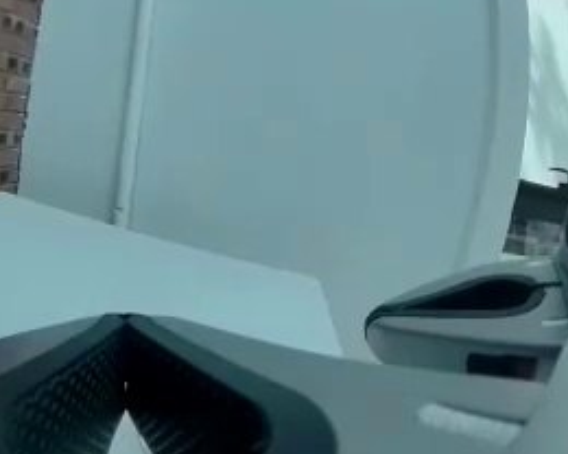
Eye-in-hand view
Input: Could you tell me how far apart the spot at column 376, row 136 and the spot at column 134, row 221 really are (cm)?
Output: 67.3 centimetres.
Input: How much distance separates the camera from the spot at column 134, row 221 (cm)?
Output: 86.7 centimetres.
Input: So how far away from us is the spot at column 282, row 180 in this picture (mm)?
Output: 858 millimetres.
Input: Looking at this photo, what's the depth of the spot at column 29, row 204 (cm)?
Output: 62.3 centimetres.
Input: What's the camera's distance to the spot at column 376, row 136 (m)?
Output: 0.846 metres.
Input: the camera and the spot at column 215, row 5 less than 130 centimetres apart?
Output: Yes.
